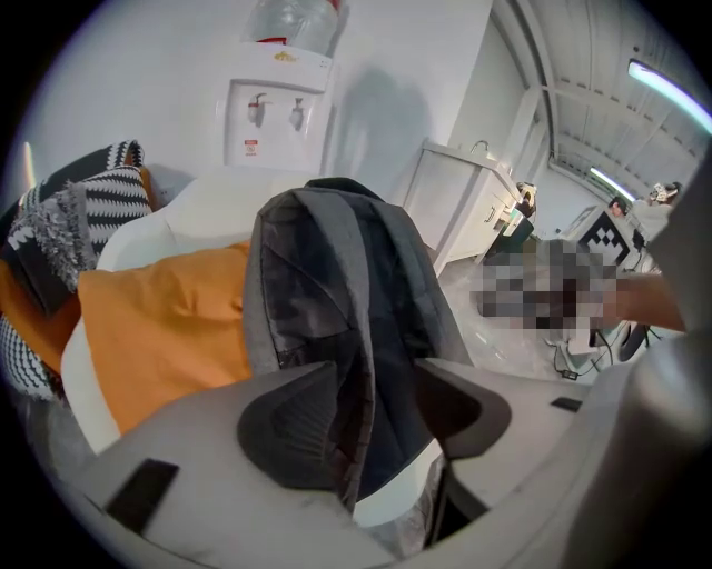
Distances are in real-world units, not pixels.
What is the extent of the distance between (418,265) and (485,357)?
793 millimetres

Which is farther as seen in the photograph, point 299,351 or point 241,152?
point 241,152

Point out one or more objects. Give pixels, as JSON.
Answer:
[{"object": "water dispenser", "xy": [273, 111]}, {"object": "backpack", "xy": [334, 277]}]

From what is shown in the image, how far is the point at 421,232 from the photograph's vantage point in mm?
1090

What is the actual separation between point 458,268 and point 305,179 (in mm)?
1350

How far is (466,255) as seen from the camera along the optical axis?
1177 millimetres

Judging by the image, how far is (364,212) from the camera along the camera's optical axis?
0.835ft

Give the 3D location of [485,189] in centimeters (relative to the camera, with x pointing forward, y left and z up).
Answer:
(72.2, -63.8, 48.2)

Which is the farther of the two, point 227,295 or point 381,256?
point 381,256

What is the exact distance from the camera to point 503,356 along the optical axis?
2.357 feet

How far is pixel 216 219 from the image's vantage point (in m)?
0.252

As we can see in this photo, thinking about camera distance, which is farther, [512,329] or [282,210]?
[512,329]

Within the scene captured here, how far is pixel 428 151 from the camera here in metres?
0.865

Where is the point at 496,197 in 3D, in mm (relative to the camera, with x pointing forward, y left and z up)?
(856, -840, 531)

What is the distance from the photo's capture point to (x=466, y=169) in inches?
28.84

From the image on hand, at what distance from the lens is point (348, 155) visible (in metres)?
0.716

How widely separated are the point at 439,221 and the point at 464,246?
0.254 m

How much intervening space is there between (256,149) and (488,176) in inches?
38.78
